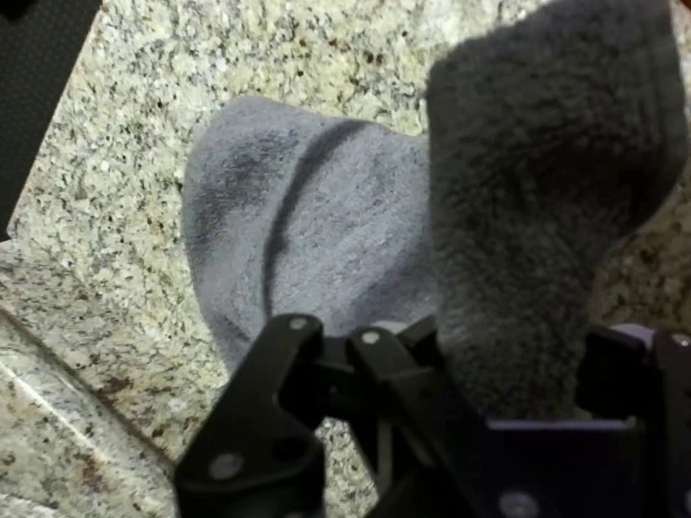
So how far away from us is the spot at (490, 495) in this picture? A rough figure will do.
7 cm
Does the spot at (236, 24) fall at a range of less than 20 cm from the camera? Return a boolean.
False
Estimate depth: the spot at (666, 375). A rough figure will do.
10 cm
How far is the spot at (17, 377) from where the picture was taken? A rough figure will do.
44 cm
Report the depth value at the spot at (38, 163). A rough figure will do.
50 cm
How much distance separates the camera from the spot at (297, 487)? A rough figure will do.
9 cm
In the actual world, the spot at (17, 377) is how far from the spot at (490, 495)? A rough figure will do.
46 cm
